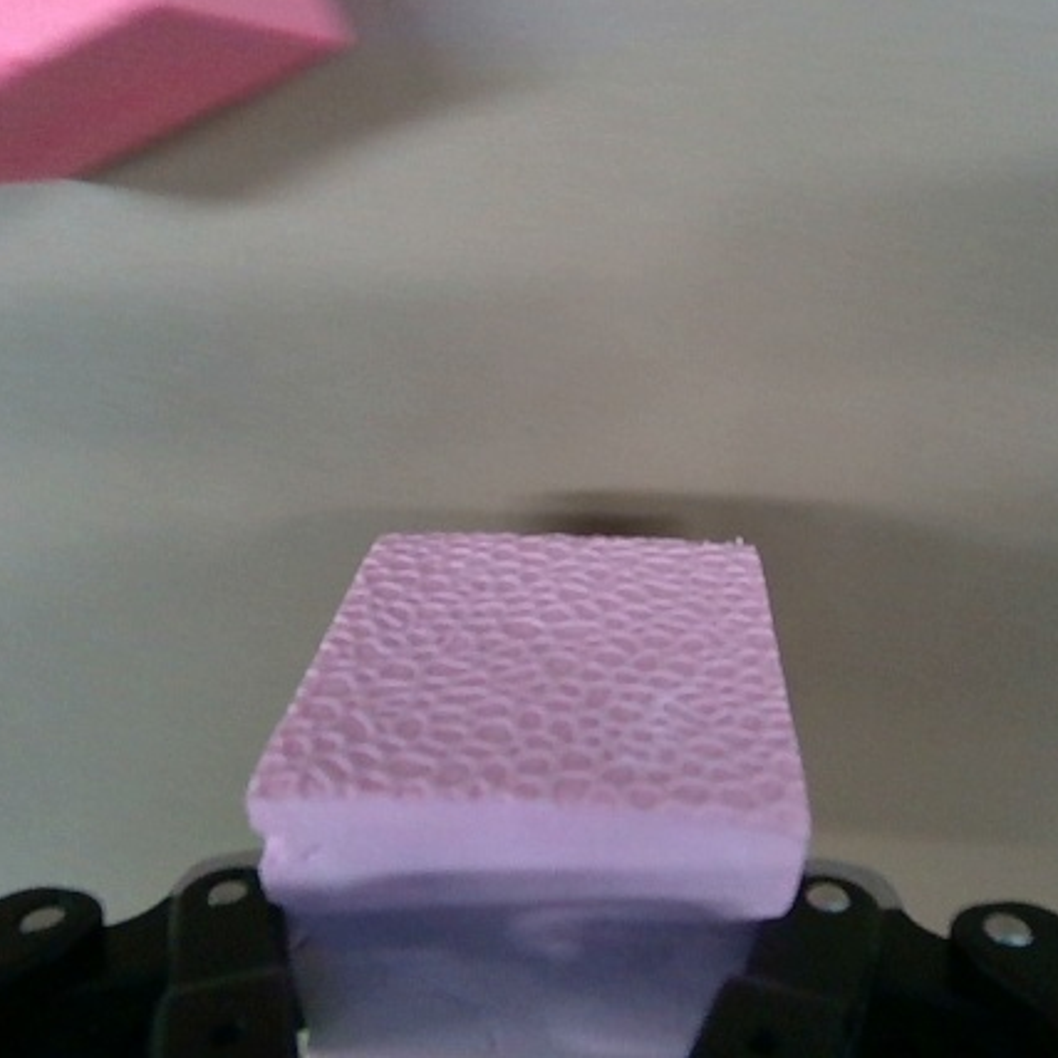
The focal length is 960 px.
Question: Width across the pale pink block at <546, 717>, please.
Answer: 6.0 cm

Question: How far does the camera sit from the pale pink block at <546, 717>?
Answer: 11.3 cm

